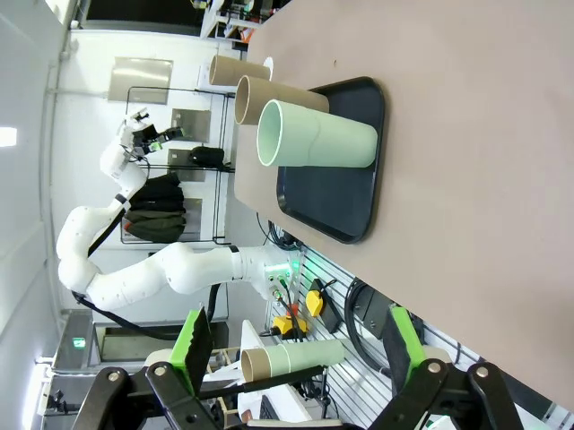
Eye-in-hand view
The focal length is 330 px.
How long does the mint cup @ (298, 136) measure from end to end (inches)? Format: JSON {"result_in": 6.7}
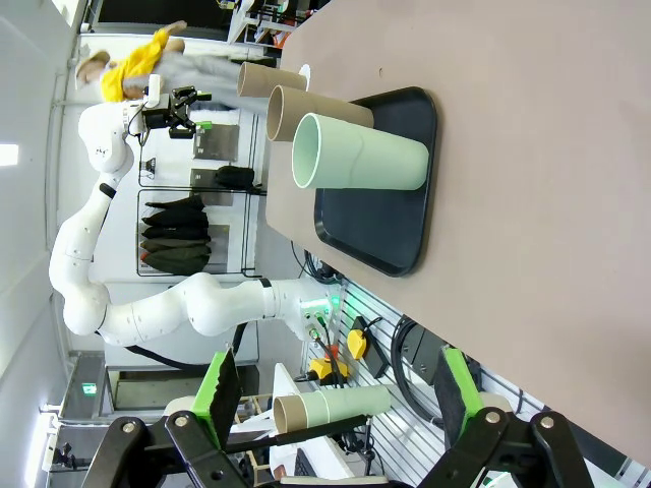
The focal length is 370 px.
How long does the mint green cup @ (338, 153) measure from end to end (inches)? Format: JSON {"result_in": 6.7}
